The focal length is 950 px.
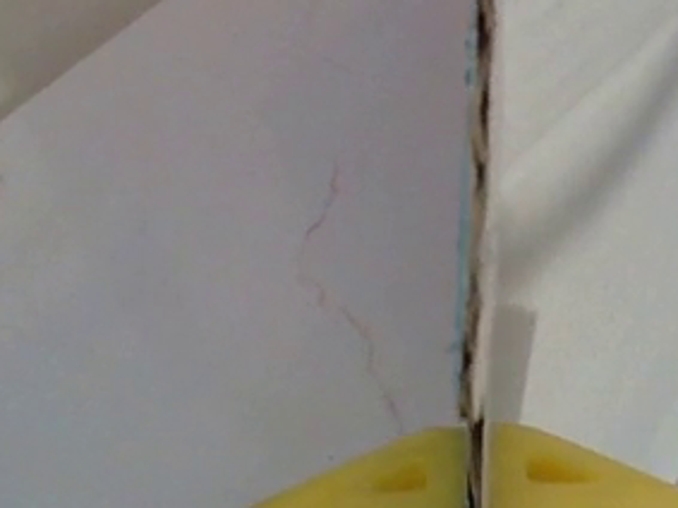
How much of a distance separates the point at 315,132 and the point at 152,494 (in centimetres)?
18.2

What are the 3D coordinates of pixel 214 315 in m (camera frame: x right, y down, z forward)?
(-0.044, 0.021, 0.356)

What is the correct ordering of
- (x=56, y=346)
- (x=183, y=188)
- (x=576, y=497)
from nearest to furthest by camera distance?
1. (x=576, y=497)
2. (x=56, y=346)
3. (x=183, y=188)

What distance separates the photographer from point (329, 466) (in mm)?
292

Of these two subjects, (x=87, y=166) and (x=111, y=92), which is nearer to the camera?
(x=87, y=166)

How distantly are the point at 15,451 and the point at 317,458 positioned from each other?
107 mm

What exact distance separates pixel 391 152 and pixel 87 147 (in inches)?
6.37

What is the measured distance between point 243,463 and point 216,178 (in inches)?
6.14

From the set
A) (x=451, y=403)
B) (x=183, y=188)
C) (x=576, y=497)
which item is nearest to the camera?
(x=576, y=497)

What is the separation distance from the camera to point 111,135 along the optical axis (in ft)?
1.566

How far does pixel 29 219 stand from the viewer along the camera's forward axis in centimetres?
43.9

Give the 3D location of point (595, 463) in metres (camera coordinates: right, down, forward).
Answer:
(0.022, 0.018, 0.083)

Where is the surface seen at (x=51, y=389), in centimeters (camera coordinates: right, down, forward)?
(-9.9, 4.6, 35.3)

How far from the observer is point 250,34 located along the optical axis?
520mm

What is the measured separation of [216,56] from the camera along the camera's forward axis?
510 millimetres

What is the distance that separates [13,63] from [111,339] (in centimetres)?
25.4

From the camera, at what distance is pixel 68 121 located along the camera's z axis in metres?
0.501

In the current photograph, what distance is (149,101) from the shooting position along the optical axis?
1.616 ft

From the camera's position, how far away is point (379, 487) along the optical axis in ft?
0.268

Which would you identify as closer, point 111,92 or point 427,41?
point 427,41

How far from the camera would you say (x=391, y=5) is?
1.637ft

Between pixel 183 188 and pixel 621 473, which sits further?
pixel 183 188

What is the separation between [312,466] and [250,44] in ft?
0.933
